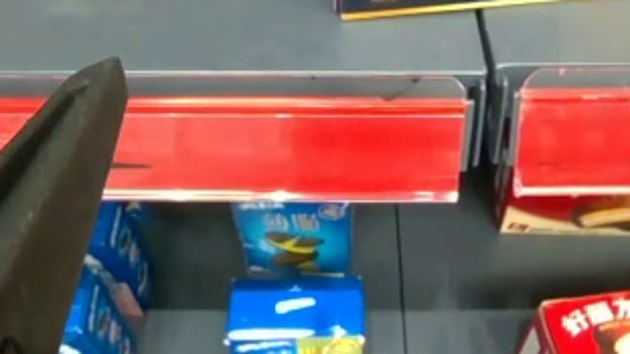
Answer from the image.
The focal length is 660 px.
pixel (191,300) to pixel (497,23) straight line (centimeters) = 44
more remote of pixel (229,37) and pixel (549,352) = pixel (549,352)
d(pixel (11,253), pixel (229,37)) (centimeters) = 18
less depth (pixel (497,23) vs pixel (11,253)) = pixel (11,253)
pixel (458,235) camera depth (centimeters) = 64
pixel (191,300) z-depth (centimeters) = 61
